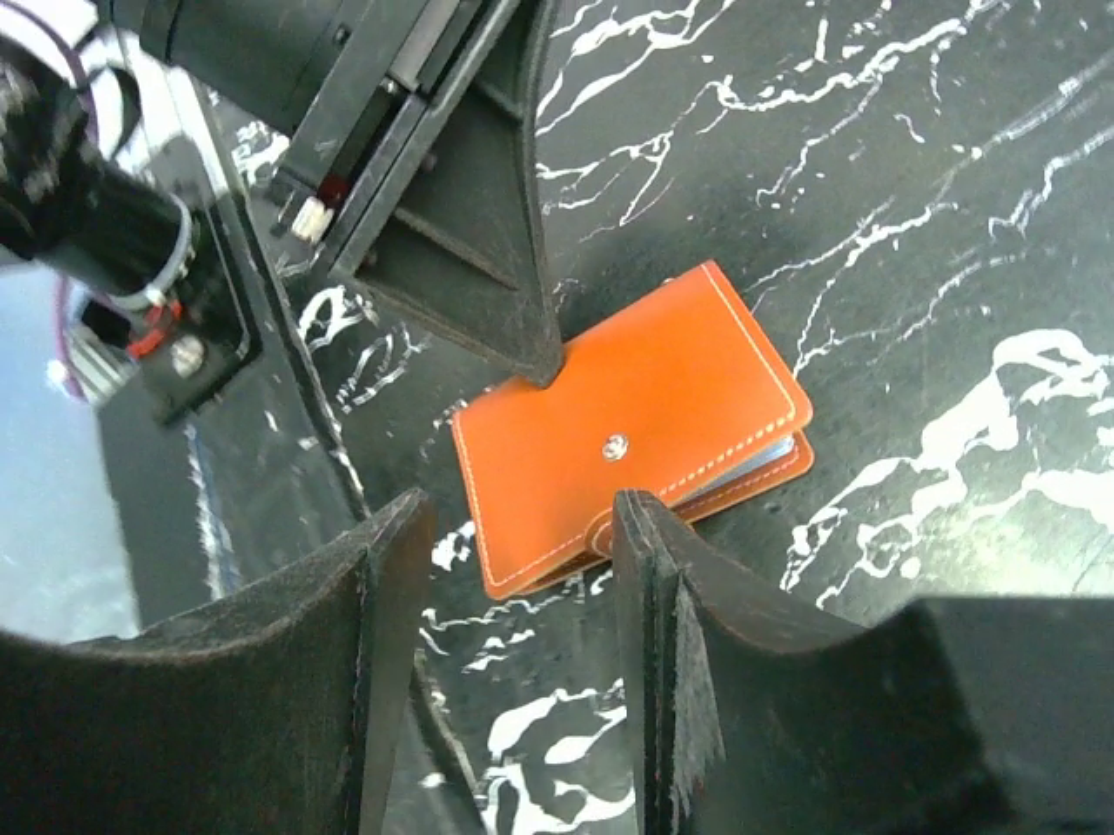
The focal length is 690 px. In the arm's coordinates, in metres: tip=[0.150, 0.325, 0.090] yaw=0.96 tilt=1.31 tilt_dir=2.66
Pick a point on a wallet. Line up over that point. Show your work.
Wallet: at (674, 400)
Spot straight below the gripper: (597, 542)
Offset right in the image: about 0.024 m
Offset up in the image: about 0.037 m
Image right, in the arm's axes = (cos(yaw), sin(yaw)) = (cos(0.96), sin(0.96)) = (0.574, 0.819)
Image up, in the arm's axes = (-sin(yaw), cos(yaw)) = (-0.819, 0.574)
Move = offset right * image right + offset up * image up = 0.024 * (0.574, 0.819) + 0.037 * (-0.819, 0.574) = (-0.017, 0.041) m
Target = tip + move = (0.150, 0.325) + (-0.017, 0.041) = (0.133, 0.366) m
Distance to move = sqrt((-0.017)^2 + 0.041^2) = 0.044 m
Lined up already (within 0.02 m)? 0.044 >= 0.02, so no
